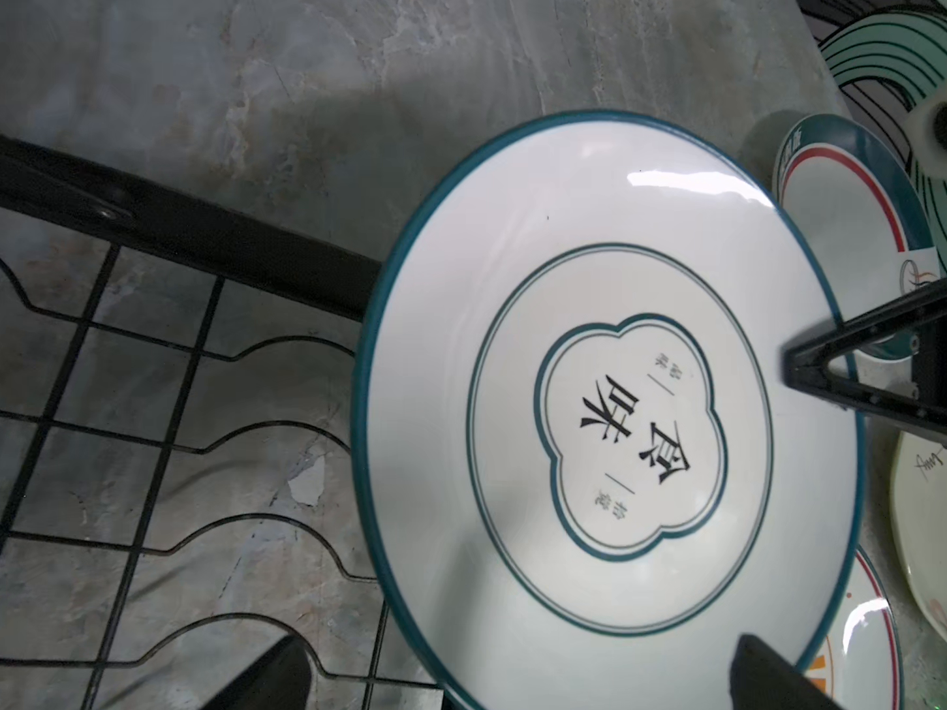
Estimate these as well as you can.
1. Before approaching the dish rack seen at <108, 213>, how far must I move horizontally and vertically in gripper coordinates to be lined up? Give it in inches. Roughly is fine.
5 in to the left, 3 in up
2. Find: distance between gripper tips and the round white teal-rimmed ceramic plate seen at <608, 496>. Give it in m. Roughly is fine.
0.07 m
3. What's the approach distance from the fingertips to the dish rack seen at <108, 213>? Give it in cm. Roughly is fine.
9 cm
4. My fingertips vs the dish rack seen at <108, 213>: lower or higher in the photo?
lower
